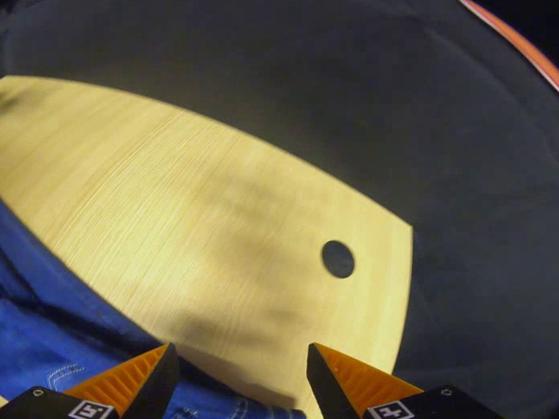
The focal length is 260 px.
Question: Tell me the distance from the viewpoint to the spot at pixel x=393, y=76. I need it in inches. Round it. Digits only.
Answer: 10

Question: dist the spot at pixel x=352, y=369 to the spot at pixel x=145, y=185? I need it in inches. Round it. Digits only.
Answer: 11

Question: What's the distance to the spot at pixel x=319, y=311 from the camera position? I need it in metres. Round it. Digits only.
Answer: 0.26

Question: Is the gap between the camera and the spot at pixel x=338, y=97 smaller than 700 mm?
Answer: yes

